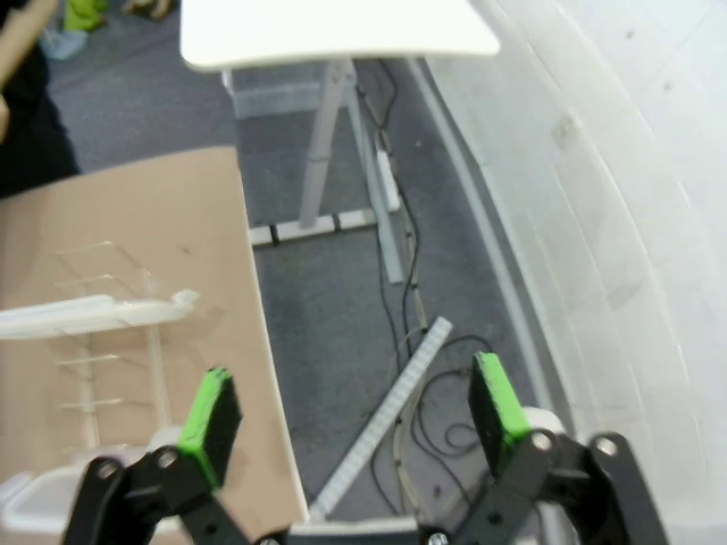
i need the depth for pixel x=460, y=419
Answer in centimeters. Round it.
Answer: Pixel x=460, y=419 sits about 156 centimeters away.
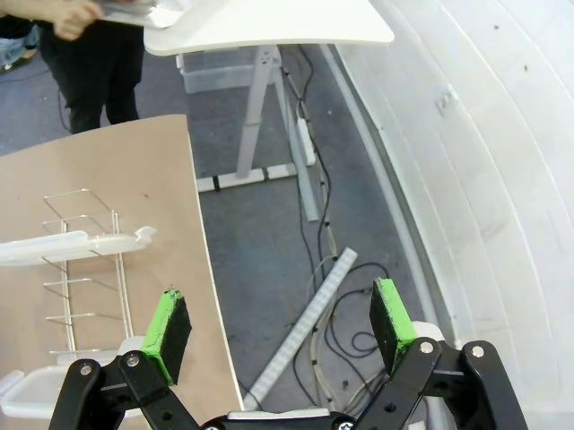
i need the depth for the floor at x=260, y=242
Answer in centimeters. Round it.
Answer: The floor at x=260, y=242 sits about 160 centimeters away.
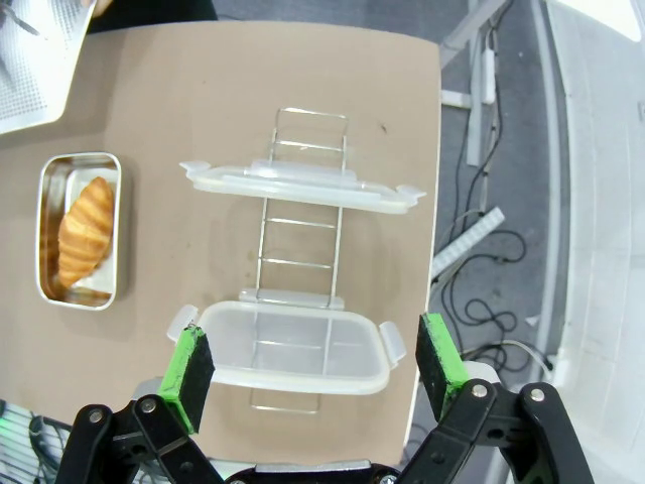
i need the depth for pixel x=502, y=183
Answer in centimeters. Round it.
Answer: Pixel x=502, y=183 sits about 153 centimeters away.
